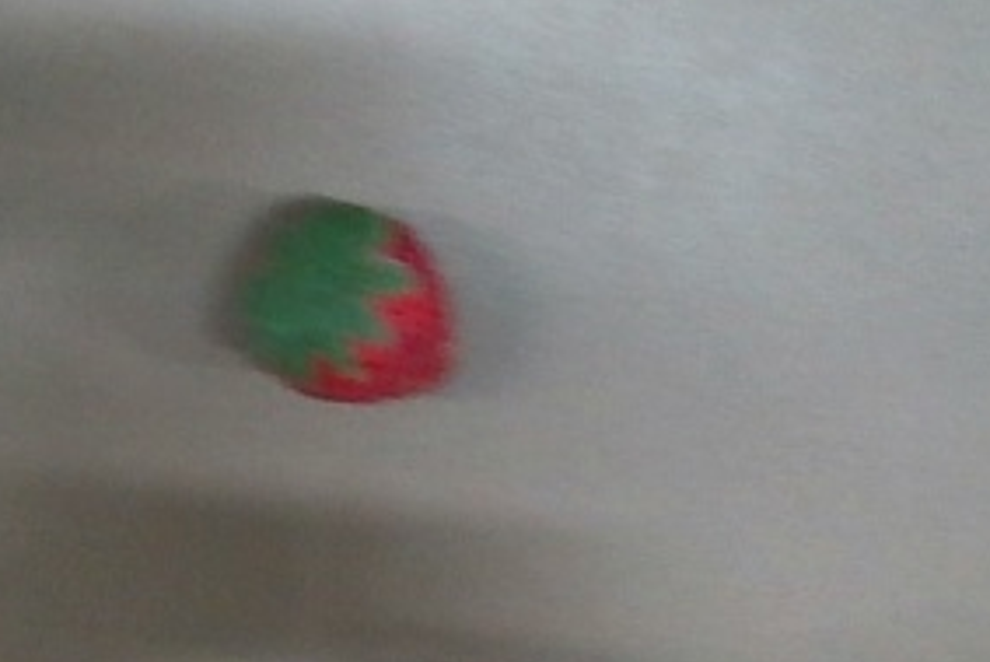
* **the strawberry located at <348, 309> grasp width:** 32 mm.
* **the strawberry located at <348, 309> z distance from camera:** 203 mm.
